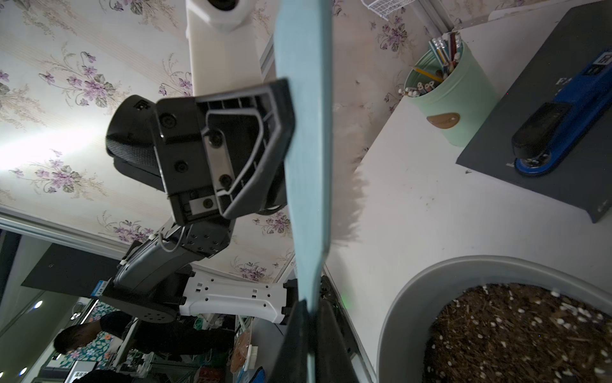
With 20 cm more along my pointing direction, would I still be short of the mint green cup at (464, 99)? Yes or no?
yes
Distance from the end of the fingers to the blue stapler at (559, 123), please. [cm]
Looks like 34.2 cm.
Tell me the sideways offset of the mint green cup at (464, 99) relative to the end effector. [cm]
Roughly 25.0 cm to the right for the mint green cup at (464, 99).
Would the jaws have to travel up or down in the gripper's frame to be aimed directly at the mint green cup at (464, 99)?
In the end effector's frame, pointing straight at the mint green cup at (464, 99) requires the gripper to move up.
